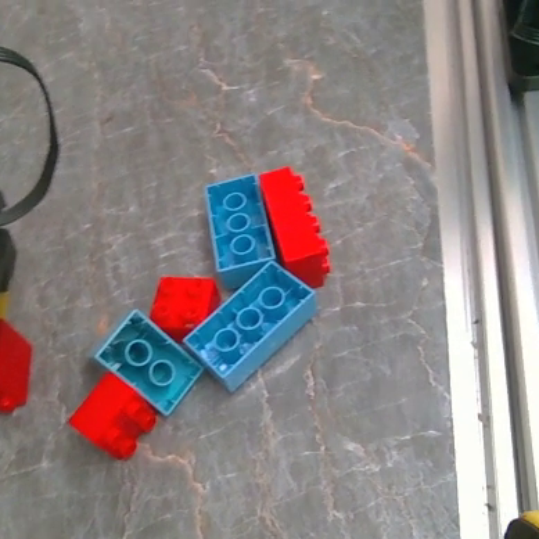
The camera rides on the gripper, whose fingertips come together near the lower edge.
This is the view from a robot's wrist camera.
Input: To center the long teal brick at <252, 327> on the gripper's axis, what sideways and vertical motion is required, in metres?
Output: right: 0.007 m and down: 0.044 m
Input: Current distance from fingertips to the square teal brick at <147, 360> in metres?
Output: 0.190 m
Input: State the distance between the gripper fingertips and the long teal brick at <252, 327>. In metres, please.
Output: 0.183 m
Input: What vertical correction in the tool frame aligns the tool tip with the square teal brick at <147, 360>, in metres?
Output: down: 0.061 m
